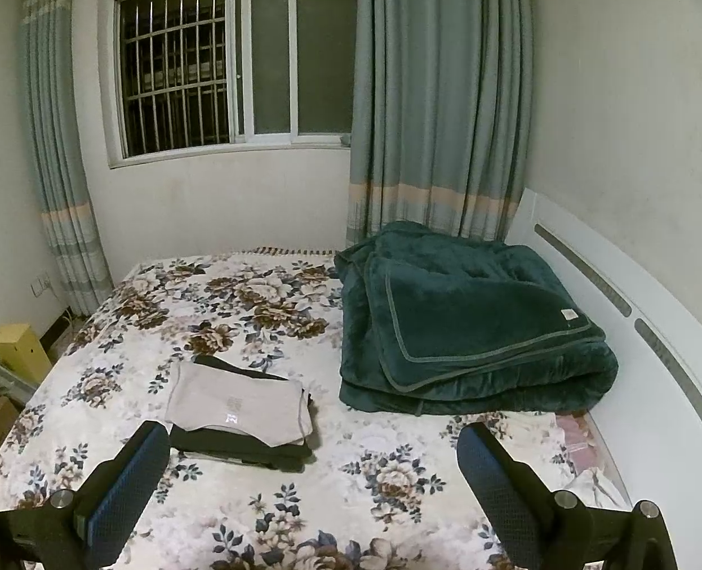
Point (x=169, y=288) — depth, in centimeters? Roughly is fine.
about 132 cm
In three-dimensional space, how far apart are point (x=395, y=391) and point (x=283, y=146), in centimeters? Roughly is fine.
about 131 cm
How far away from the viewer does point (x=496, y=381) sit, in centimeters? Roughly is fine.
about 81 cm
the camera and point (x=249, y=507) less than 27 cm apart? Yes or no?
no
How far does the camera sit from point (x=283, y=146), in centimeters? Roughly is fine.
about 160 cm
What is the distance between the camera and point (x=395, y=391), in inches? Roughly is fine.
about 32 in
